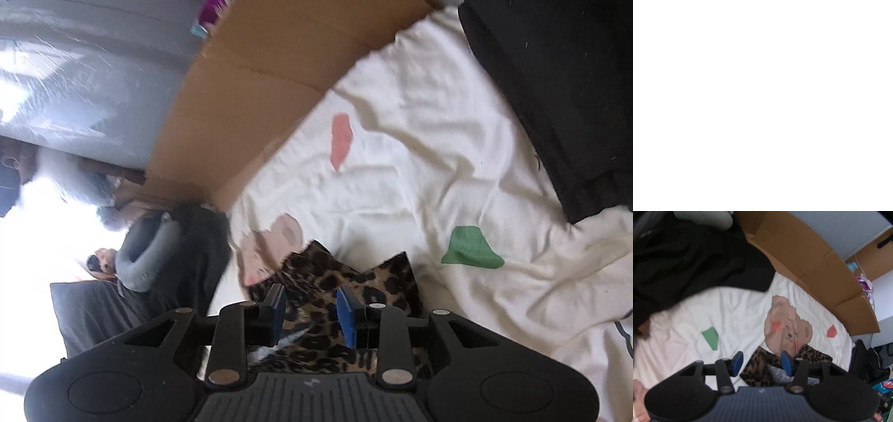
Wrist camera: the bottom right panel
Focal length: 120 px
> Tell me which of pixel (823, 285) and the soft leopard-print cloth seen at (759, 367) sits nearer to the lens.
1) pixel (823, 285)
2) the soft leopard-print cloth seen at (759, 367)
2) the soft leopard-print cloth seen at (759, 367)
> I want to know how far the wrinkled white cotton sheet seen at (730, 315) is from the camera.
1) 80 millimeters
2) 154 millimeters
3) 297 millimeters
3) 297 millimeters
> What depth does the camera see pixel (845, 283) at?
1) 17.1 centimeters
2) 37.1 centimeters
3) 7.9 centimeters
2) 37.1 centimeters
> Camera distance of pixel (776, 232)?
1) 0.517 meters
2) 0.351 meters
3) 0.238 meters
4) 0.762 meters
2) 0.351 meters
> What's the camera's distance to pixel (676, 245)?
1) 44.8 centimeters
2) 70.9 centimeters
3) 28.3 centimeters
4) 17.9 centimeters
4) 17.9 centimeters
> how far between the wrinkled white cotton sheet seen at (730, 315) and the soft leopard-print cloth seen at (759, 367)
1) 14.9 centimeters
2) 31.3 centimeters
1) 14.9 centimeters
